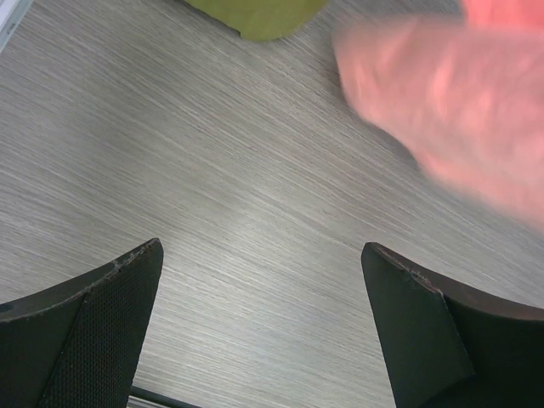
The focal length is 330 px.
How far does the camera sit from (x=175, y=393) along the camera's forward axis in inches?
13.39

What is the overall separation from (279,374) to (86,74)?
36.4 cm

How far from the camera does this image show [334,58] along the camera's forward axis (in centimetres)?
37.5

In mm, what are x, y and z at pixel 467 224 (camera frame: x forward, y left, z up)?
(442, -259, -25)

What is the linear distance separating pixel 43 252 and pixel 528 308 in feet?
1.140

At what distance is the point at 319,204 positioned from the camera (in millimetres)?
377

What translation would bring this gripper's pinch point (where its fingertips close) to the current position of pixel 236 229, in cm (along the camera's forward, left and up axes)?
(20.1, 3.4, -0.6)

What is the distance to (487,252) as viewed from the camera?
45.5cm

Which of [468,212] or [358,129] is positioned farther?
[468,212]

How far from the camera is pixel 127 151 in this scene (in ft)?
1.037

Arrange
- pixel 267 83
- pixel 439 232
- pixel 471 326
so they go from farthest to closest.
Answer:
pixel 439 232
pixel 267 83
pixel 471 326

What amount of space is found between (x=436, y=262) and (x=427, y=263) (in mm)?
15

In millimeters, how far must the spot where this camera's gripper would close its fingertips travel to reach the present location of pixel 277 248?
218

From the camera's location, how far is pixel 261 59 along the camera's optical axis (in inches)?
13.80

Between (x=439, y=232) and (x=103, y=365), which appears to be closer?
(x=103, y=365)

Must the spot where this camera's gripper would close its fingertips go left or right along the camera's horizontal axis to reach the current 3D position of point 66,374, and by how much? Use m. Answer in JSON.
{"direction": "left", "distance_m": 0.044}

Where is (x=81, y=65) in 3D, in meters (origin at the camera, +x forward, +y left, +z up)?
(0.301, 0.175, 0.129)

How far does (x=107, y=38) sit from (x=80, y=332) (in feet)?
1.020

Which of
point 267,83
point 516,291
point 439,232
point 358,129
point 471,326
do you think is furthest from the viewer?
point 516,291

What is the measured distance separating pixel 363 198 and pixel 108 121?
282mm

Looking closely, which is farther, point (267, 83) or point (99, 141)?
point (267, 83)

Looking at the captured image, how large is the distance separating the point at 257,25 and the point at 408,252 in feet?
1.020

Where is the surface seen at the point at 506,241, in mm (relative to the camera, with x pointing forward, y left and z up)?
(464, -328, -50)

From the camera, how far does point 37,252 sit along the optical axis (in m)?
0.297

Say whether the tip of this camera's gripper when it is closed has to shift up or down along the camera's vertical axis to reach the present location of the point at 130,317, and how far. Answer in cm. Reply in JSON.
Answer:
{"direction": "down", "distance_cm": 1.9}

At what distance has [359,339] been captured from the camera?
40.2cm

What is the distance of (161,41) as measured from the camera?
0.320 metres
